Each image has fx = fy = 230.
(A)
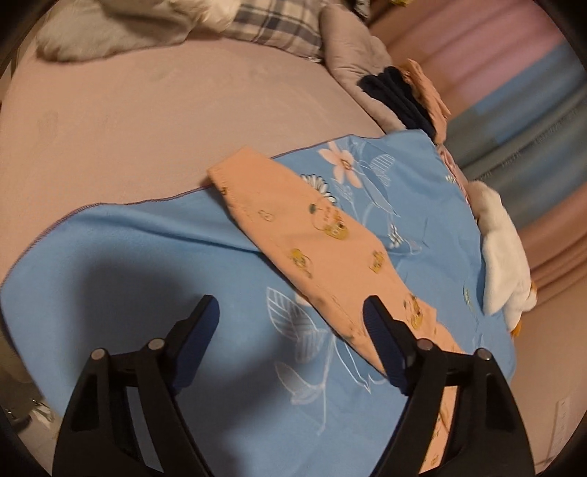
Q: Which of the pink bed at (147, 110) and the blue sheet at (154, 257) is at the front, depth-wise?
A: The blue sheet
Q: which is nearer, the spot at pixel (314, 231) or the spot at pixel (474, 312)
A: The spot at pixel (314, 231)
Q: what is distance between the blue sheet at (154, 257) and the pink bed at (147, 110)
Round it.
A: About 15 cm
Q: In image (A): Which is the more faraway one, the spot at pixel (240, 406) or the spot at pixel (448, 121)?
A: The spot at pixel (448, 121)
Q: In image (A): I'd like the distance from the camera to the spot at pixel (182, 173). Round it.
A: About 16 cm
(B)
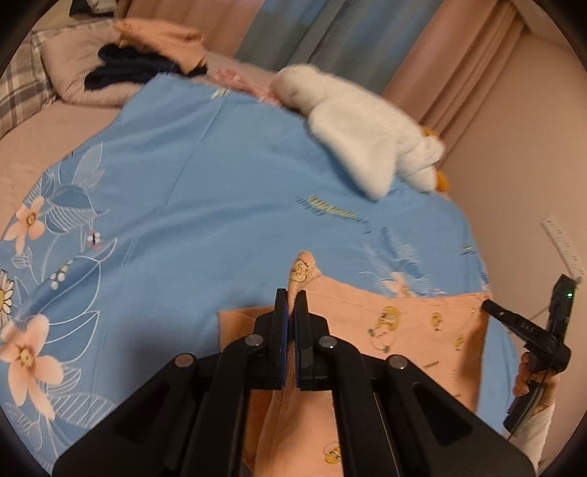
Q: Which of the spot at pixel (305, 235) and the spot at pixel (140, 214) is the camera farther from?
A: The spot at pixel (305, 235)
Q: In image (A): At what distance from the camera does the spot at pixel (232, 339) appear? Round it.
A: About 13 cm
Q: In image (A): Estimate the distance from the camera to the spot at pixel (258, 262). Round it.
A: About 16 cm
